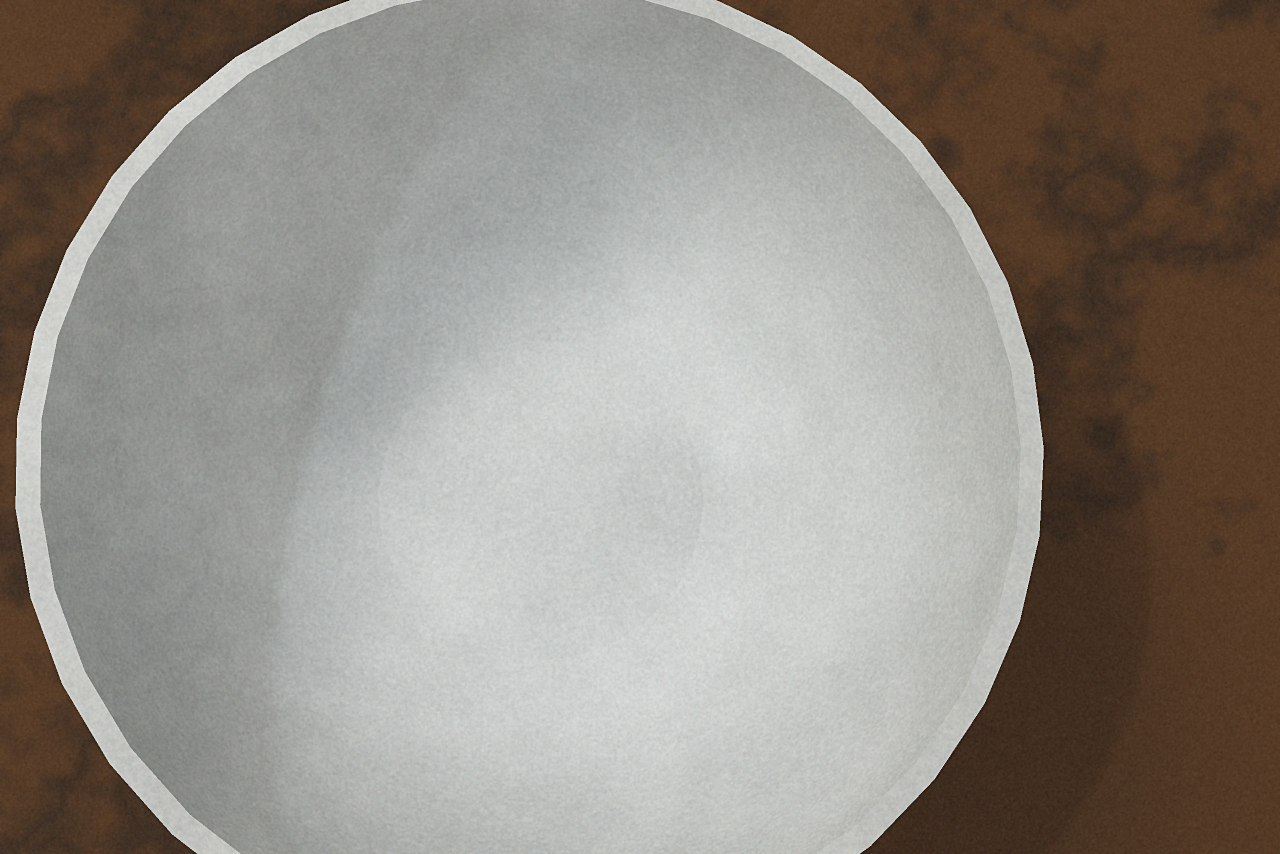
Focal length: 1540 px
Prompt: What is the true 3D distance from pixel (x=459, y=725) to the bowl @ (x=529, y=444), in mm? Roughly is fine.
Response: 45 mm

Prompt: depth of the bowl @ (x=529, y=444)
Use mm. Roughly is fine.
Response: 243 mm

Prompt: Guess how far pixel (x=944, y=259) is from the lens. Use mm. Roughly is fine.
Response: 211 mm

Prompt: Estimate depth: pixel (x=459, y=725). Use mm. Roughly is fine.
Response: 230 mm

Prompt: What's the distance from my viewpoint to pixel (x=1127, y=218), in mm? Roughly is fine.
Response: 261 mm

